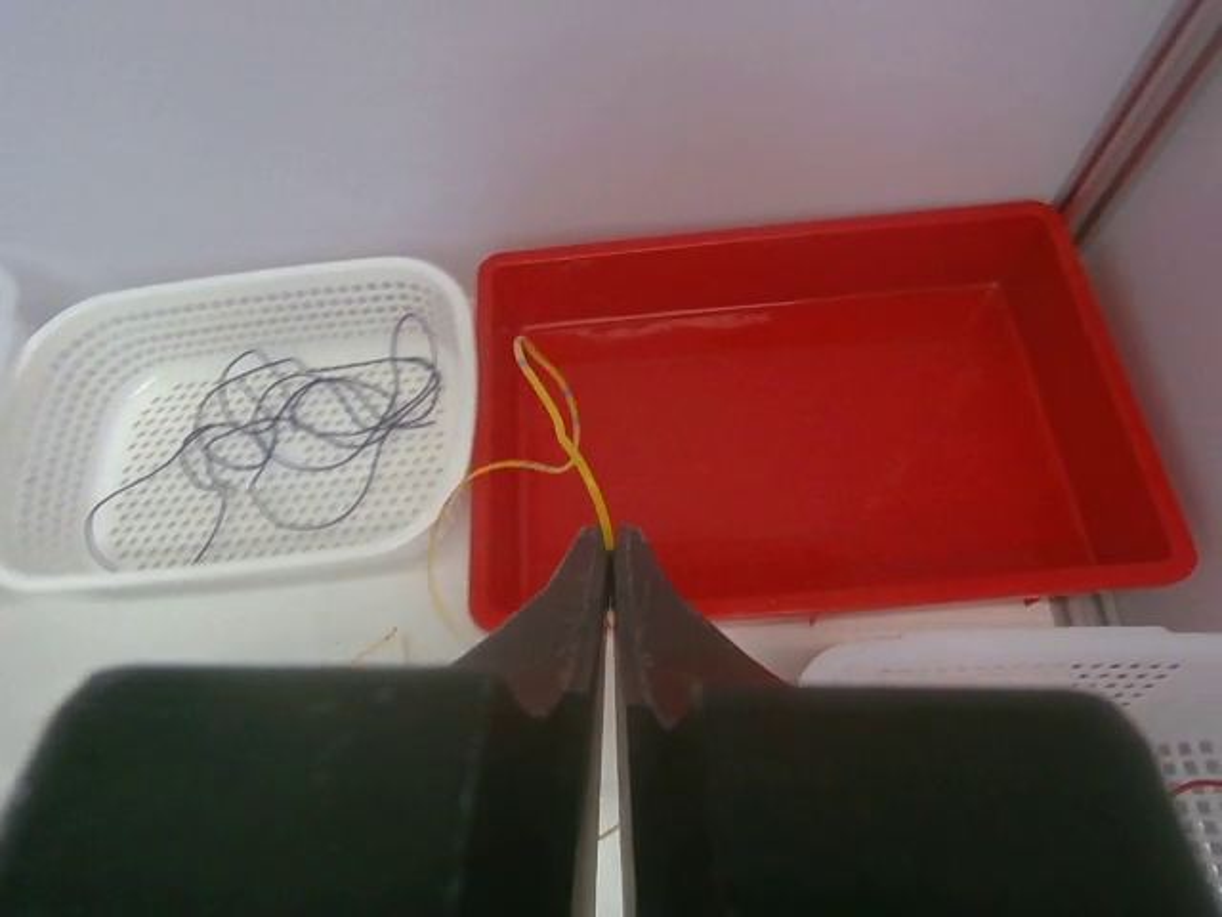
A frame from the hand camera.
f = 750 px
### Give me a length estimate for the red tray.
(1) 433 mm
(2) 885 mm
1

